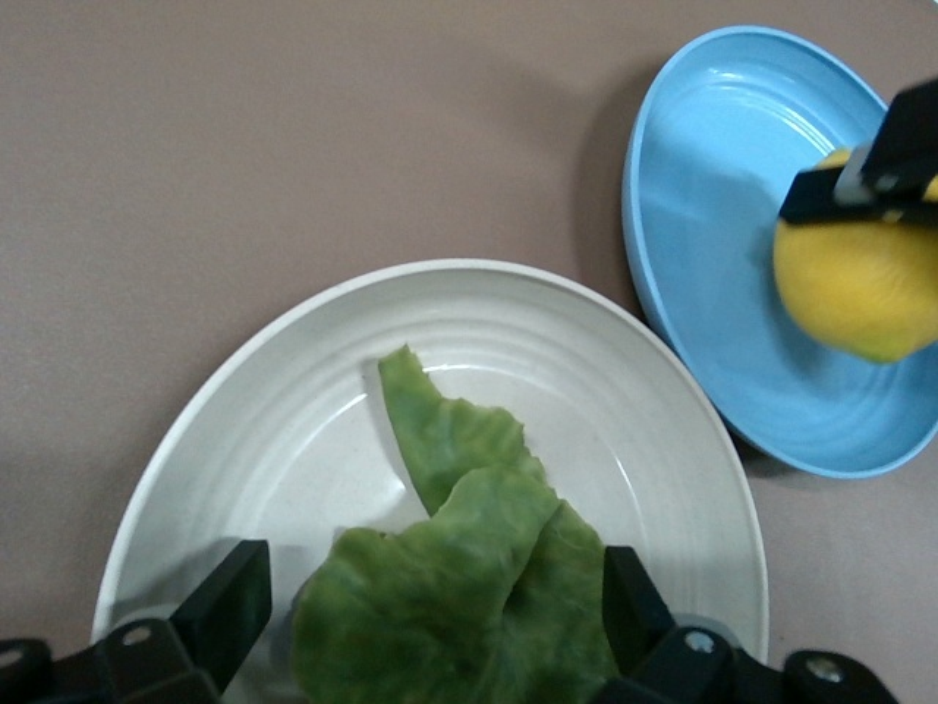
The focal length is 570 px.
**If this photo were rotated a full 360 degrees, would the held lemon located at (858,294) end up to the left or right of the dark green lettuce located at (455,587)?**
right

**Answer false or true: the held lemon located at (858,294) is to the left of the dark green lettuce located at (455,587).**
false

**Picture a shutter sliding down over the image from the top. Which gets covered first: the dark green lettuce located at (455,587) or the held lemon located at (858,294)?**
the held lemon

